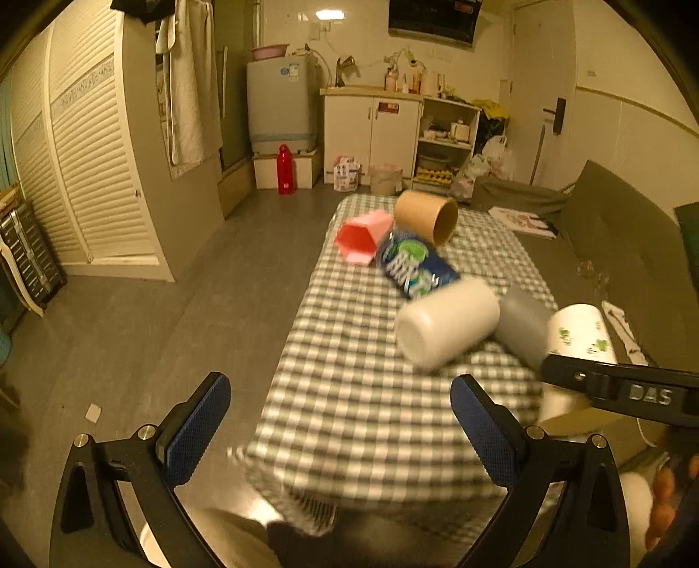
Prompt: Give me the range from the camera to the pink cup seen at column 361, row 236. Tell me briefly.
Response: 0.381 m or so.

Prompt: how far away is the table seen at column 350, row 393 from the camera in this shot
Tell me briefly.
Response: Roughly 0.243 m.

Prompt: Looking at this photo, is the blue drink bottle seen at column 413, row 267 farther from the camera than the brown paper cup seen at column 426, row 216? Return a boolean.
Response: False

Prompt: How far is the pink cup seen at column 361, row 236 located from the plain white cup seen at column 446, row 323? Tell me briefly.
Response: My estimate is 0.199 m.

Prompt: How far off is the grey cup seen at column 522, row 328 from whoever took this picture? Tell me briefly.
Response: The depth is 0.241 m.

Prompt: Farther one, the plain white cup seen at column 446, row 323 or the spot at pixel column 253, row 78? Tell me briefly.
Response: I think the spot at pixel column 253, row 78.

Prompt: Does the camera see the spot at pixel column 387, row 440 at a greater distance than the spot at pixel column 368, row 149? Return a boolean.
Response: False

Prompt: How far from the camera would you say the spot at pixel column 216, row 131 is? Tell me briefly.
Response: Depth: 1.187 m.

